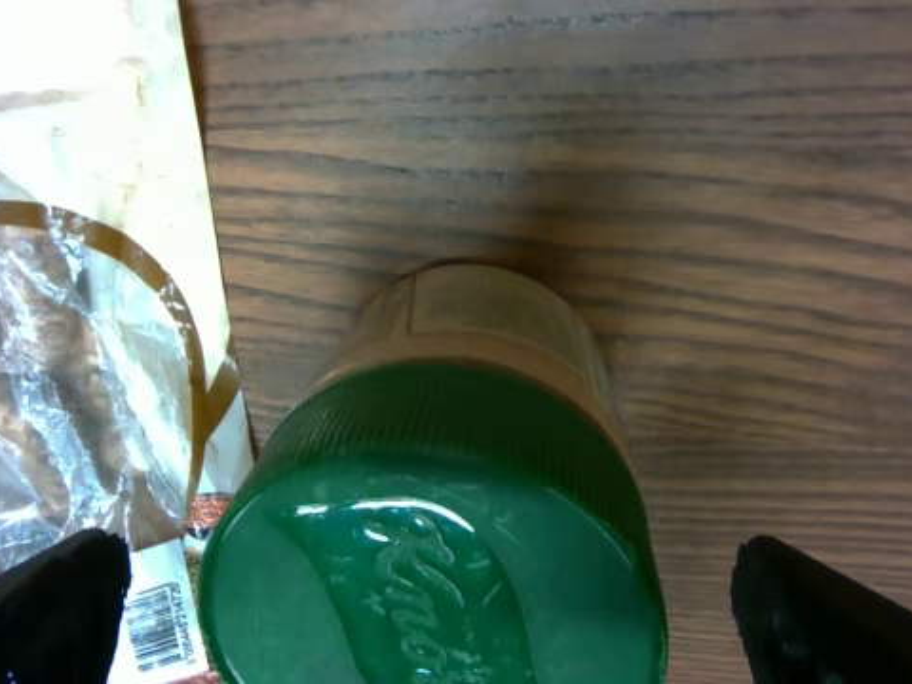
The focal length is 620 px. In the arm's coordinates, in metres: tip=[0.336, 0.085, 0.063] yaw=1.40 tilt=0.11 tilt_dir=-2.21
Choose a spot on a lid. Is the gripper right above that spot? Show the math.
Lid: pixel (430, 553)
Going straight down, the gripper lands at: (439, 565)
Gap right in the image ≈ 0.001 m
Gap up in the image ≈ 0.013 m
Image right, in the arm's axes = (cos(yaw), sin(yaw)) = (cos(1.40), sin(1.40)) = (0.170, 0.985)
Image up, in the arm's axes = (-sin(yaw), cos(yaw)) = (-0.985, 0.170)
Move = gap right × image right + gap up × image up = 0.001 × (0.170, 0.985) + 0.013 × (-0.985, 0.170) = (-0.013, 0.003) m
Target = tip + move = (0.336, 0.085) + (-0.013, 0.003) = (0.323, 0.088) m
Distance to move = √((-0.013)² + 0.003²) = 0.013 m
Lined up (within 0.02 m)? 0.013 < 0.02, so yes
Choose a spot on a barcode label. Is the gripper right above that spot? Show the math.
Barcode label: pixel (152, 618)
Going straight down, the gripper lands at: (439, 565)
Gap right in the image ≈ -0.084 m
Gap up in the image ≈ -0.067 m
Image right, in the arm's axes = (cos(yaw), sin(yaw)) = (cos(1.40), sin(1.40)) = (0.170, 0.985)
Image up, in the arm's axes = (-sin(yaw), cos(yaw)) = (-0.985, 0.170)
Move = gap right × image right + gap up × image up = -0.084 × (0.170, 0.985) + (-0.067) × (-0.985, 0.170) = (0.052, -0.094) m
Target = tip + move = (0.336, 0.085) + (0.052, -0.094) = (0.388, -0.009) m
Distance to move = √(0.052² + (-0.094)²) = 0.107 m
Lined up (within 0.02 m)? 0.107 ≥ 0.02, so no
